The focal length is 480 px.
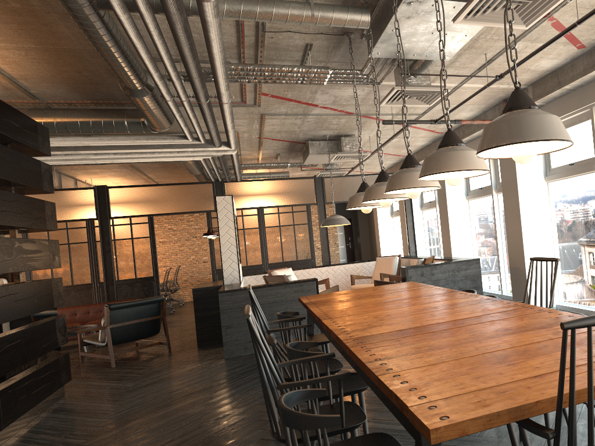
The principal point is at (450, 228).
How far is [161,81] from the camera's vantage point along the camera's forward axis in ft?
13.0

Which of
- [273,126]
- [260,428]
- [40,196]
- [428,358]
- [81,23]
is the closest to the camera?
[428,358]

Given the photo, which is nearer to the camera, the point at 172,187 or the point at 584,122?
the point at 584,122

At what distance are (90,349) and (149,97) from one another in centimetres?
517

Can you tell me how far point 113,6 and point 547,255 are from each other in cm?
563

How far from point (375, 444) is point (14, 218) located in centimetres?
413

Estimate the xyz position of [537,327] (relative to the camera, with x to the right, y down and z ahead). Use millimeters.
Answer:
(408, 471, 2275)

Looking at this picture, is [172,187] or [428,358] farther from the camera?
[172,187]

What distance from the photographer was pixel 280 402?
1.72 m

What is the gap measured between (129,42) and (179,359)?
3.91 metres

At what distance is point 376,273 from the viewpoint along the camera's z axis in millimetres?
9402

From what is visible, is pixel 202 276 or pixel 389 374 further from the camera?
pixel 202 276

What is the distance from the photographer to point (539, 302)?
22.6 feet

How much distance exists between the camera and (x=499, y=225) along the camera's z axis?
8.50 meters

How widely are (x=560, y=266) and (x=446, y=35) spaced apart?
13.3ft

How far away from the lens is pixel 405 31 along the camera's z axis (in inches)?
148

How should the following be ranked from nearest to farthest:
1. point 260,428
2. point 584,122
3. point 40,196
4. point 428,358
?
point 428,358, point 260,428, point 584,122, point 40,196

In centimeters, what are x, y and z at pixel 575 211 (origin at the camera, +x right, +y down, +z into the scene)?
(169, -22, 654)

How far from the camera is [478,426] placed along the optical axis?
4.20 ft

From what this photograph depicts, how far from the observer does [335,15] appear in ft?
11.2

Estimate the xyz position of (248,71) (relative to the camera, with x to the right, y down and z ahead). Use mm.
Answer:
(-1797, -1393, 4294)

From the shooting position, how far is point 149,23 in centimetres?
294

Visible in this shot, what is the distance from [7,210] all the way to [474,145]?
6.47m
